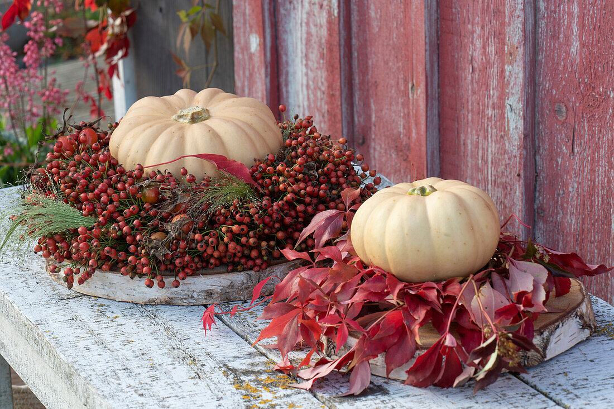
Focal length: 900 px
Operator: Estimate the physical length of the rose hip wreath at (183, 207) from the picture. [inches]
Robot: I'd say 15.8 in.
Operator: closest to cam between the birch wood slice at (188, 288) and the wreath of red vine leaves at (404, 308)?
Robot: I'd say the wreath of red vine leaves.
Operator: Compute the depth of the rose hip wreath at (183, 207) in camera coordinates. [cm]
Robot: Its depth is about 95.6 cm.
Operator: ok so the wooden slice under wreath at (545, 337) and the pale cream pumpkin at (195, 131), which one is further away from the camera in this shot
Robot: The pale cream pumpkin is more distant.
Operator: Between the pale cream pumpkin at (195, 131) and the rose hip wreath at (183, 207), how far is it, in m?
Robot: About 0.109 m.
